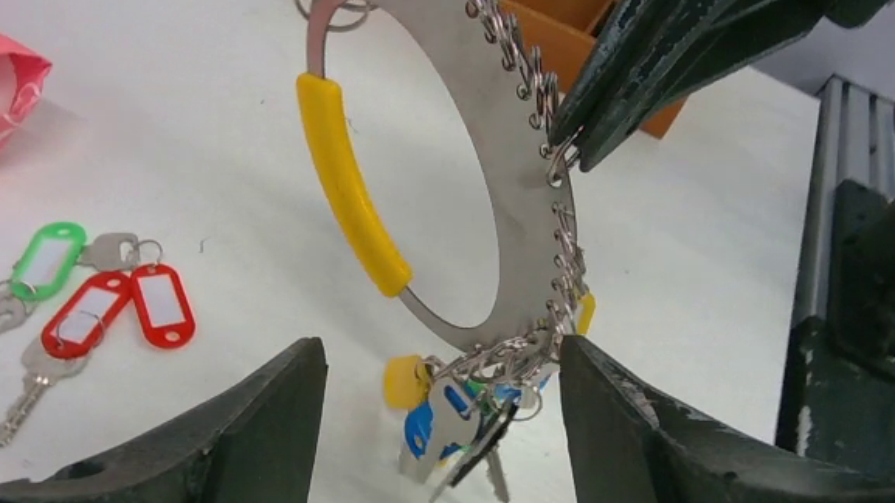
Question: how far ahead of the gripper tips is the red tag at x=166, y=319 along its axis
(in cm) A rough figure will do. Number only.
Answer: 8

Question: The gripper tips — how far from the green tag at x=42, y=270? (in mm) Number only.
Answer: 222

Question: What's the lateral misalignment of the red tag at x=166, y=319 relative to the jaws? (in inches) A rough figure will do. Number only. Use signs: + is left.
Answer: 5

